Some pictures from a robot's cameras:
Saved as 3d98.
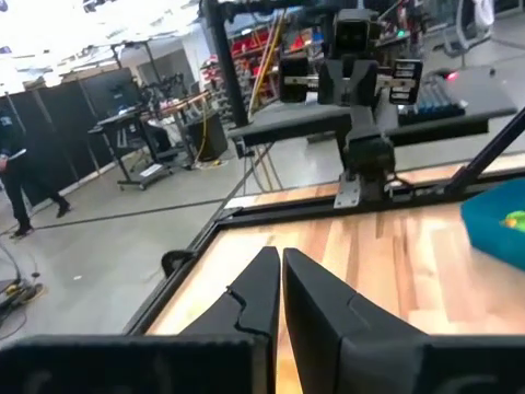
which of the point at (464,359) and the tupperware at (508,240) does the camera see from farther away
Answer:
the tupperware at (508,240)
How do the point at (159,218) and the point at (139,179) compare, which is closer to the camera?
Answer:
the point at (159,218)
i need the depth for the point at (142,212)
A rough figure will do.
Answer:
3.4 m
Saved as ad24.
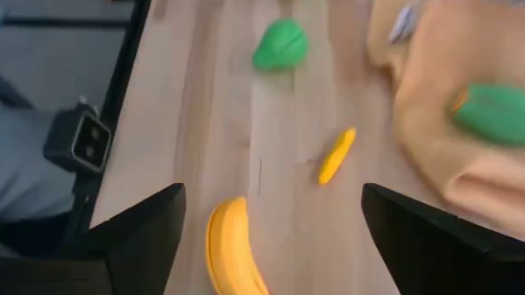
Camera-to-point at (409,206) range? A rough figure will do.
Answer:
0.1 m
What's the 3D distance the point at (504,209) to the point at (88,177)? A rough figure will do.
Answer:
0.4 m
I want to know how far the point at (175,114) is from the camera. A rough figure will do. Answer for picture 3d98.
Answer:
4.1 m
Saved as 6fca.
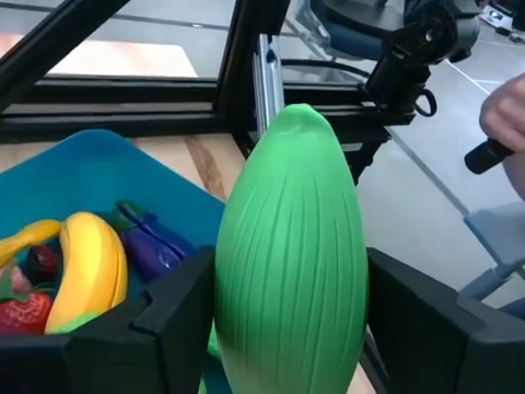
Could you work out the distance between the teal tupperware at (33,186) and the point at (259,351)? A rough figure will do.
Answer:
0.2 m
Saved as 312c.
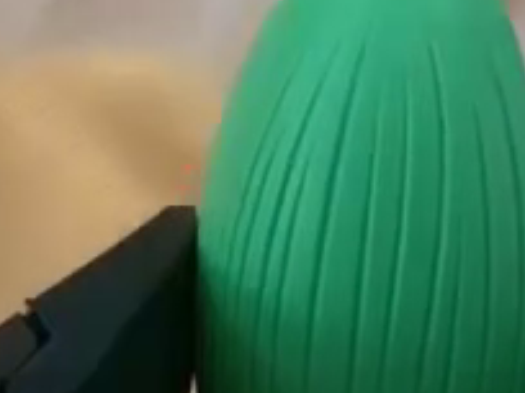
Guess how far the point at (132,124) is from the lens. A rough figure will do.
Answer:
0.2 m
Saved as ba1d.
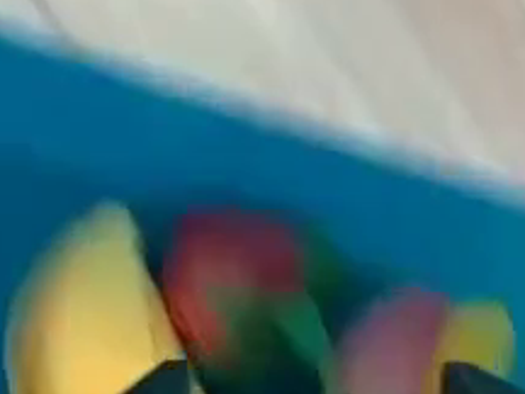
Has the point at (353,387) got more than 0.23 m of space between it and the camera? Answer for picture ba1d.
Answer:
no
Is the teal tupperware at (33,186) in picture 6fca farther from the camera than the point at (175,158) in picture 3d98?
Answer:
no
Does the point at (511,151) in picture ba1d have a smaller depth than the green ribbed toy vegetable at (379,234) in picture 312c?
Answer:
no
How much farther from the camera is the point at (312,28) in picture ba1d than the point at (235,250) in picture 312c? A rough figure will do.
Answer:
0.1 m
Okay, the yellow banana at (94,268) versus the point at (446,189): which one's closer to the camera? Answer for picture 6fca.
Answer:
the yellow banana at (94,268)
